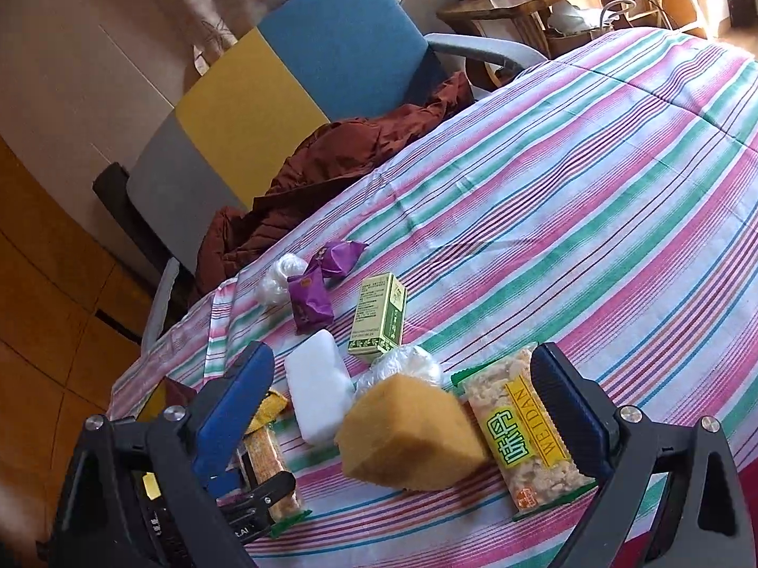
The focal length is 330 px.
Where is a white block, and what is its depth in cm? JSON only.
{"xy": [316, 373], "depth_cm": 26.0}
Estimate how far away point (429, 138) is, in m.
0.434
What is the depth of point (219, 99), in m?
0.795
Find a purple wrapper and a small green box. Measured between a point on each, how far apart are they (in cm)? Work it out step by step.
Purple wrapper: pixel (310, 299), depth ~ 31.2 cm
Small green box: pixel (381, 306), depth ~ 25.6 cm
Difference in the image plane ~ 7.4 cm
Depth difference = 31.2 - 25.6 = 5.6 cm
Distance = sqrt(difference in the image plane**2 + depth difference**2) = sqrt(7.4**2 + 5.6**2) = 9.3 cm
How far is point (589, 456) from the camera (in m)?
0.062
